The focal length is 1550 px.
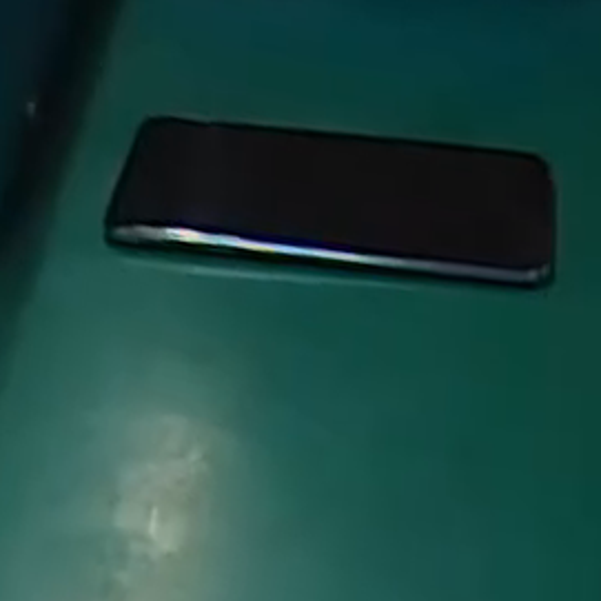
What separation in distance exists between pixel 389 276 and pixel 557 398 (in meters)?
0.071

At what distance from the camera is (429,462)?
0.498 meters

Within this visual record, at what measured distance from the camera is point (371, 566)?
45.8cm

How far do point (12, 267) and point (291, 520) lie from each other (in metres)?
0.141

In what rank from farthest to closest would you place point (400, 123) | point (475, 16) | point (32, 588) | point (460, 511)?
point (475, 16), point (400, 123), point (460, 511), point (32, 588)

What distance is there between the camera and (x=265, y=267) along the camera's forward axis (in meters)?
0.538

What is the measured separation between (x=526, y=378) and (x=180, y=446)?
0.119 metres

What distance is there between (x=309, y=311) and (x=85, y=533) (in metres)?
0.125

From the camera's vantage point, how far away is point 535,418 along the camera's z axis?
50.7 centimetres

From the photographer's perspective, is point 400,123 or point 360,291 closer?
point 360,291

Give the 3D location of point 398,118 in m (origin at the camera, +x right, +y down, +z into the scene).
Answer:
(0.039, -0.072, 0.609)

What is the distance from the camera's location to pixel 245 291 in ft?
1.756

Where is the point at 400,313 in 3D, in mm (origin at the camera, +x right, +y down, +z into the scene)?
(34, 4, 530)

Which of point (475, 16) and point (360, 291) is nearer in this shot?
point (360, 291)

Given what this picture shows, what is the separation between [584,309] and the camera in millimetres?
527

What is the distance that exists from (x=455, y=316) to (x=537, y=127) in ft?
0.353

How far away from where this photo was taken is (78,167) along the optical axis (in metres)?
0.576

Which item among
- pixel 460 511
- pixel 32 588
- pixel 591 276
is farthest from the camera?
pixel 591 276

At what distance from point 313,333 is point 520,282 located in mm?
73

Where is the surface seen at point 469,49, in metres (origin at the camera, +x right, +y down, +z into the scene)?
(0.073, -0.108, 0.662)

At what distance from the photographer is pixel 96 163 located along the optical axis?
576mm

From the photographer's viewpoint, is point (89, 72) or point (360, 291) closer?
point (360, 291)

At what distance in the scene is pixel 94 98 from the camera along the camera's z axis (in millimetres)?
607
